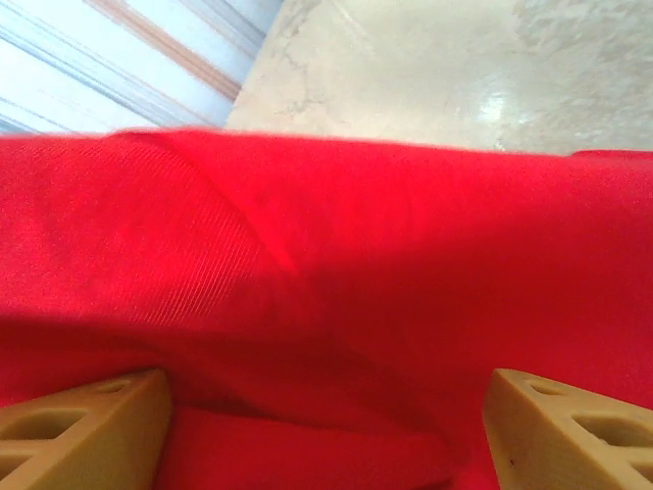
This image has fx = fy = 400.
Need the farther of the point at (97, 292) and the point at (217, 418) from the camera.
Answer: The point at (217, 418)
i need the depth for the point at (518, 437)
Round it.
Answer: Roughly 8 centimeters
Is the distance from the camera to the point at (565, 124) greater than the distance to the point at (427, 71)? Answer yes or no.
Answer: No
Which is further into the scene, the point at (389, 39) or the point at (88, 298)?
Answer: The point at (389, 39)
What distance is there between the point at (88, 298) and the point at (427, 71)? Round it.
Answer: Roughly 39 centimeters
